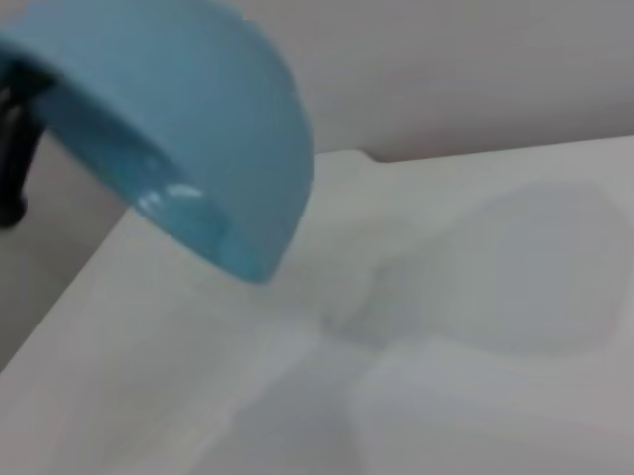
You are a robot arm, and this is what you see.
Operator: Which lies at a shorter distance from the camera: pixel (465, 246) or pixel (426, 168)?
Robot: pixel (465, 246)
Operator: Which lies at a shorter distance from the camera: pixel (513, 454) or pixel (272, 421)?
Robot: pixel (513, 454)
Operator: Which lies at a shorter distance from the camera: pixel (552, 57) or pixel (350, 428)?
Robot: pixel (350, 428)
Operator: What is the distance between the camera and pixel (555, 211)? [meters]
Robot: 0.429
